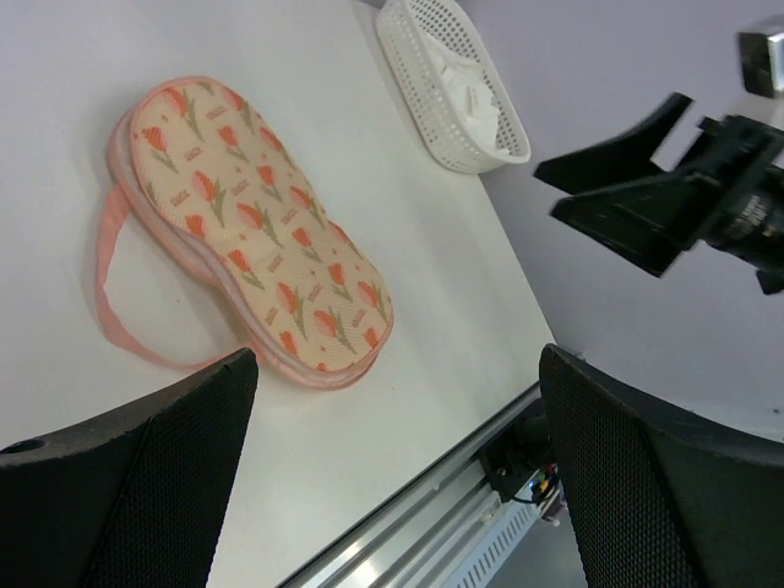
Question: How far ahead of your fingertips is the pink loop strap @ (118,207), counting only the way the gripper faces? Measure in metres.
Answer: About 0.219 metres.

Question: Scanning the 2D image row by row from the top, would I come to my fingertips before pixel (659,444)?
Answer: Yes.

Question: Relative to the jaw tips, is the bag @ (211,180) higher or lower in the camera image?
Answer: The bag @ (211,180) is higher in the camera image.

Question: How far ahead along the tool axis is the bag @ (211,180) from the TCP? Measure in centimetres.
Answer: Estimated 27.6 centimetres.

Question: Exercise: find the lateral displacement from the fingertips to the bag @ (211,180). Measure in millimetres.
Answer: For the bag @ (211,180): 168 millimetres to the left.

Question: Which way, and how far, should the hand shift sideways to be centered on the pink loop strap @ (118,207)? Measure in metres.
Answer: Looks like 0.224 metres to the left.

